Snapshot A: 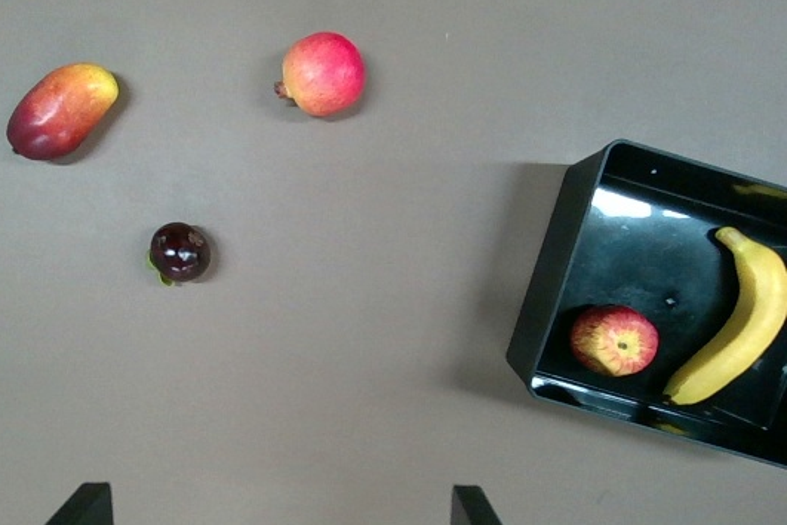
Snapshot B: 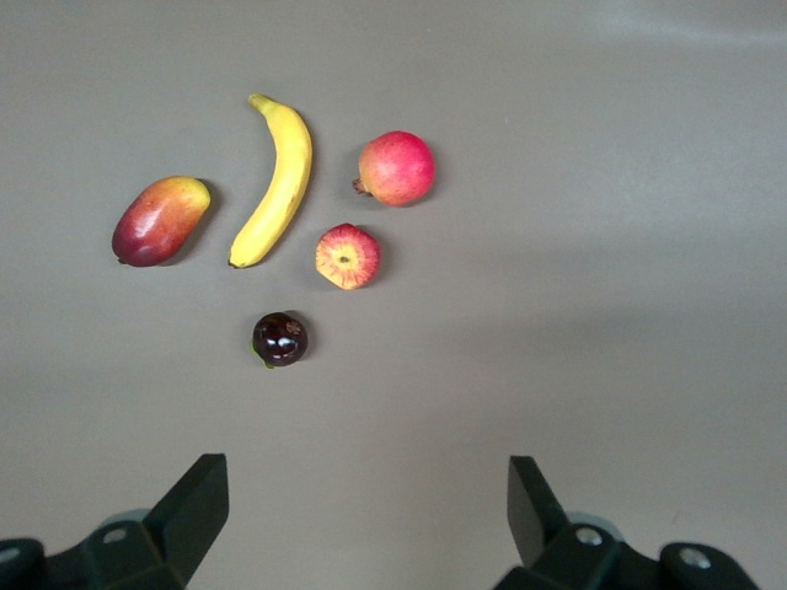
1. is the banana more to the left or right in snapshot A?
Right.
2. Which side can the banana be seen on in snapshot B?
Left.
